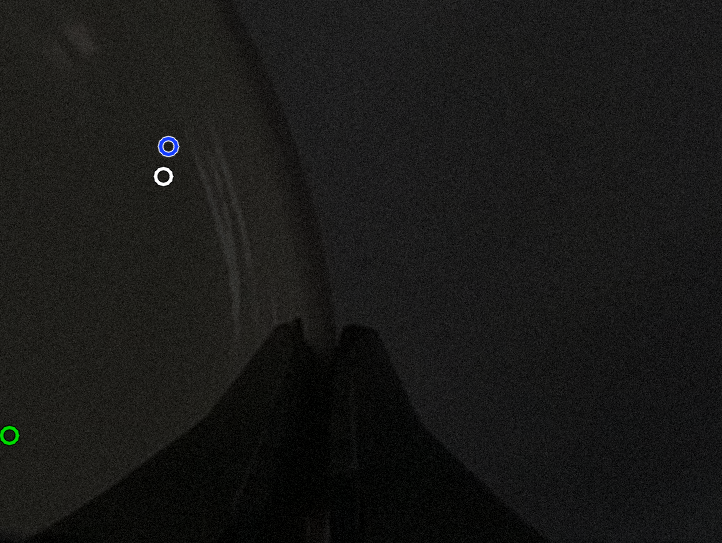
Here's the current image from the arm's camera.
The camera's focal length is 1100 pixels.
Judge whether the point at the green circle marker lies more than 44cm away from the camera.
No
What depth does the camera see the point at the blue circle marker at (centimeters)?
It's 16.5cm away.
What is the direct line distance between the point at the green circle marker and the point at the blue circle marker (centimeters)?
That's roughly 6.2cm.
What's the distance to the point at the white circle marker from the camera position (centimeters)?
It's about 16.7cm away.
